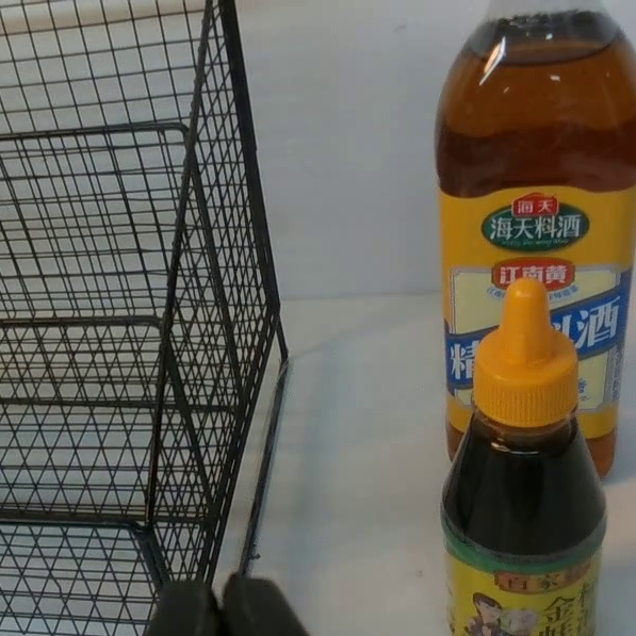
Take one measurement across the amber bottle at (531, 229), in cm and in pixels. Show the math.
Real span ≈ 7.3 cm
Opposite edges: (439, 220), (635, 241)
Span in the image = √((635 - 439)² + (241 - 220)²) = 197 px
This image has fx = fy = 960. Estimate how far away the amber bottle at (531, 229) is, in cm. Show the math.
Distance = focal length · real span / span in the image = 960 · 7.3 / 197 = 35.6 cm
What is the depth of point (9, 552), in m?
0.505
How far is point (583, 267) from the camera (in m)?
0.380
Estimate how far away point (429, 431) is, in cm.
51.3
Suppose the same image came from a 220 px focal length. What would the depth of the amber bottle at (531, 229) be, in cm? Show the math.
Distance = focal length · real span / span in the image = 220 · 7.3 / 197 = 8.2 cm
